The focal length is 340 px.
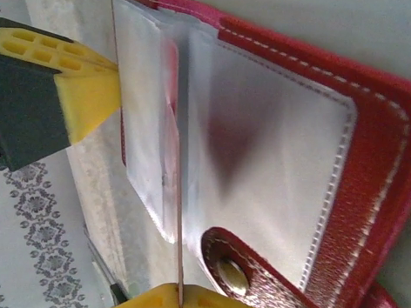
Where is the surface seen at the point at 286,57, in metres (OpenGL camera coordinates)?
(0.017, 0.021, -0.076)

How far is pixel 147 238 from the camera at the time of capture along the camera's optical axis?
0.24 m

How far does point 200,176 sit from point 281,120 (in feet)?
0.16

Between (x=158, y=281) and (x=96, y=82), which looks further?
(x=158, y=281)

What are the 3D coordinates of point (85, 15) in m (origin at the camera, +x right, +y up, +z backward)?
(-0.080, 0.093, -0.228)

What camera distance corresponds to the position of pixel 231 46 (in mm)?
90

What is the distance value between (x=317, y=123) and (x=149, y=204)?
0.355 feet

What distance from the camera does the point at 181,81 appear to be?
112 millimetres

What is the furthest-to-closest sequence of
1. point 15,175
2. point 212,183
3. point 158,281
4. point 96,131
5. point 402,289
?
1. point 15,175
2. point 96,131
3. point 158,281
4. point 212,183
5. point 402,289

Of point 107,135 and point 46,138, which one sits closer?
point 46,138

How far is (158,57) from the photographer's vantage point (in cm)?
11.5

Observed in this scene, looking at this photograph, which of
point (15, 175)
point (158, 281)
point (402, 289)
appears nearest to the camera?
point (402, 289)

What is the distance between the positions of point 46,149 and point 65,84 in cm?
3.4

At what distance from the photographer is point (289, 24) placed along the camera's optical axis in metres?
0.08

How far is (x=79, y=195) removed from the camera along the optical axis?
53.2 centimetres

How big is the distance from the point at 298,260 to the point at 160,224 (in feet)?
0.27

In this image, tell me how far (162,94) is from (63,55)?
0.07 metres

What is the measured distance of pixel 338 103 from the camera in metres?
0.07

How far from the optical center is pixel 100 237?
1.477ft

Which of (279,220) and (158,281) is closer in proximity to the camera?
(279,220)

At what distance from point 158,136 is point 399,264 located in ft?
0.30

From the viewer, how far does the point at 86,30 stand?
0.777 feet

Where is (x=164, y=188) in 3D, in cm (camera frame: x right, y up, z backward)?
(-1.7, -1.4, -14.2)
